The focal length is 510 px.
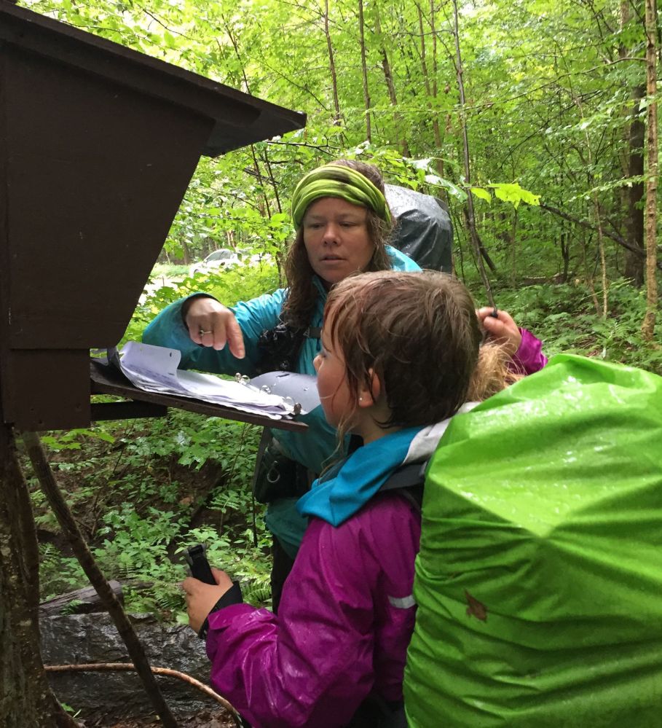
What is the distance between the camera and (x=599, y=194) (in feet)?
24.6

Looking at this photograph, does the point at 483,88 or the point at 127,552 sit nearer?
the point at 127,552

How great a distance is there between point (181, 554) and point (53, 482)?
2965 millimetres

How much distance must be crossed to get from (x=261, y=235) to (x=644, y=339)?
428 centimetres

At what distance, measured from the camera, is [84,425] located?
108 cm

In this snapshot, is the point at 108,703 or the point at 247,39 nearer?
the point at 108,703

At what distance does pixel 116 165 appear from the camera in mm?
1043

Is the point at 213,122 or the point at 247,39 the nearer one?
the point at 213,122

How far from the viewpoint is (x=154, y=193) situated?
110 cm

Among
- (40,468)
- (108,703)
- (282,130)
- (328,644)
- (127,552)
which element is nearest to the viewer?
(328,644)

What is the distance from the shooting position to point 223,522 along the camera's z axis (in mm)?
4844

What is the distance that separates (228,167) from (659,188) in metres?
6.28

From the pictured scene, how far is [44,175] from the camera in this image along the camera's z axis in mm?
991

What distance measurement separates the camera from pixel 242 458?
5293 millimetres

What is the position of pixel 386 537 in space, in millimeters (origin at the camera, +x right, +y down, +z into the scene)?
(114, 356, 1041)

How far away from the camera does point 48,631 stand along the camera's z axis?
2965 mm

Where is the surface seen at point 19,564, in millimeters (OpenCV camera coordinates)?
(-773, 496, 1256)

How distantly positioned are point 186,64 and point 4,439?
14.4 ft

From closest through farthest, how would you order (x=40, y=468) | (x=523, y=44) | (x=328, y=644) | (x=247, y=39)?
(x=328, y=644) → (x=40, y=468) → (x=247, y=39) → (x=523, y=44)

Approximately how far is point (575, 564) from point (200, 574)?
987 millimetres

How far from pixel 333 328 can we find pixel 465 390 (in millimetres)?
349

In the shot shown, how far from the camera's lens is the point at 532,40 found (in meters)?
7.63

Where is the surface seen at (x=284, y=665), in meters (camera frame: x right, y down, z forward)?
(-0.10, 0.62, 1.04)
